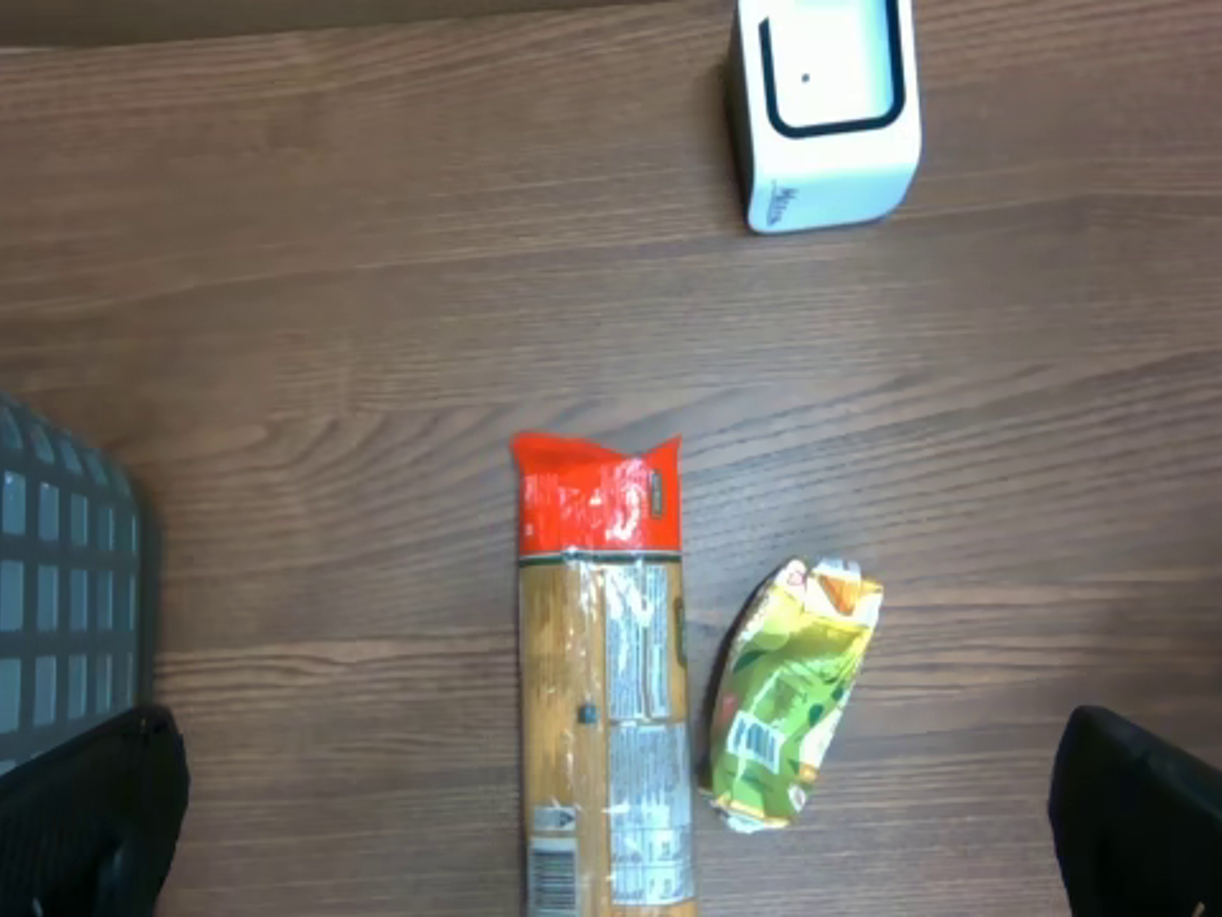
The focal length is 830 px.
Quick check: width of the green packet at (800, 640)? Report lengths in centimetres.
5.9 cm or so.
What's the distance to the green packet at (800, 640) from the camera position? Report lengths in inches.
15.9 in.
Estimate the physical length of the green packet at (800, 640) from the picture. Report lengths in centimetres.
I'd guess 13.6 cm.
